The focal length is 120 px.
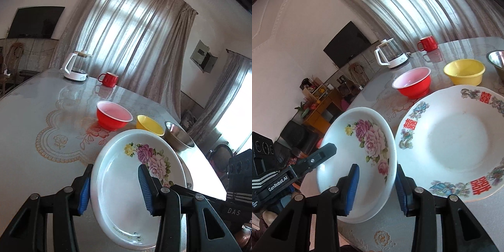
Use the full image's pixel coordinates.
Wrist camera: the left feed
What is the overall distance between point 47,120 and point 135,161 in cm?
23.4

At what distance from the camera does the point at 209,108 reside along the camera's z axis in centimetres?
197.9

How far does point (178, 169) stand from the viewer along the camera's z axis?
6.26 inches

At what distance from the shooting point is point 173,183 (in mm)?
152

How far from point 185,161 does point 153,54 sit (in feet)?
5.597

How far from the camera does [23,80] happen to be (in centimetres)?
123.7

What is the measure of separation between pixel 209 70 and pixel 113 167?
9.482ft

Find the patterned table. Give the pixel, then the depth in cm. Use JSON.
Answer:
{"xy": [21, 126], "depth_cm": 18.8}

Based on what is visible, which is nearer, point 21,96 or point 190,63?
point 21,96

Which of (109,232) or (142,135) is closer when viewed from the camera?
(109,232)

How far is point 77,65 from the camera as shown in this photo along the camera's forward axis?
4.899 ft

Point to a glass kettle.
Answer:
(77, 66)

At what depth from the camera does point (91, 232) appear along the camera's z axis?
0.110m

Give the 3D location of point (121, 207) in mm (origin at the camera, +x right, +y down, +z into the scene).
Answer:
(-3, 85, 104)

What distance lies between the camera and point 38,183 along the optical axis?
0.128m

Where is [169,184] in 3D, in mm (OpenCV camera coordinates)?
(66, 85, 153)

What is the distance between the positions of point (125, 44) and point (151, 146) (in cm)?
179.8

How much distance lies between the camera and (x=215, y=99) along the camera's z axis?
186.4 cm

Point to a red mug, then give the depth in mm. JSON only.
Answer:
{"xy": [109, 79], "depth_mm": 688}
